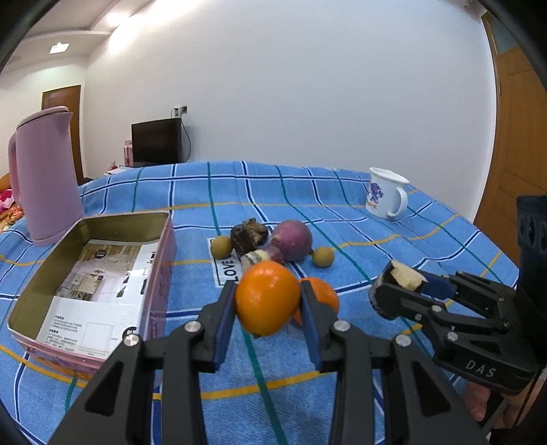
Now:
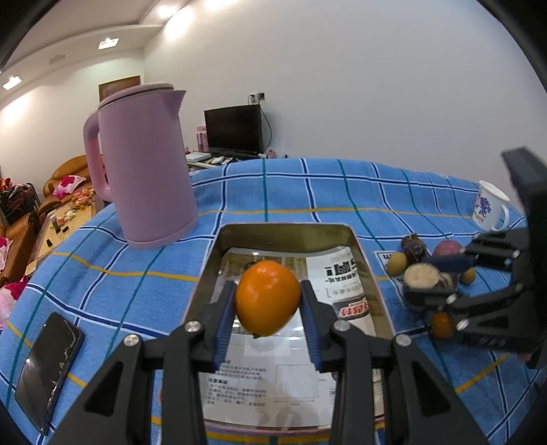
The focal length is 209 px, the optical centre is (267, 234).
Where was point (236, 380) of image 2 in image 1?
[63, 331]
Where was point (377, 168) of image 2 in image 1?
[247, 166]
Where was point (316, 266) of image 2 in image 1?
[146, 251]
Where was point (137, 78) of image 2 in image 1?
[78, 87]
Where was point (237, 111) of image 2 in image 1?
[159, 124]
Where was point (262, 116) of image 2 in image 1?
[182, 129]
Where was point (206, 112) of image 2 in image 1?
[133, 126]
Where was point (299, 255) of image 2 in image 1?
[138, 244]
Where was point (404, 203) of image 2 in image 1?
[274, 196]
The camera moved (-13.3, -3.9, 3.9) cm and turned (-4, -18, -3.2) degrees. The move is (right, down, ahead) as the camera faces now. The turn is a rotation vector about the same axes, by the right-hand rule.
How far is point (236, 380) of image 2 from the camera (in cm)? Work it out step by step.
Same point in image 1: (63, 331)
Lens distortion: too large to triangulate
Depth ≈ 13.1 cm
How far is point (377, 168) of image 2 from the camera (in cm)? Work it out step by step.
Same point in image 1: (247, 166)
Lens distortion: too large to triangulate
Depth ≈ 38.7 cm
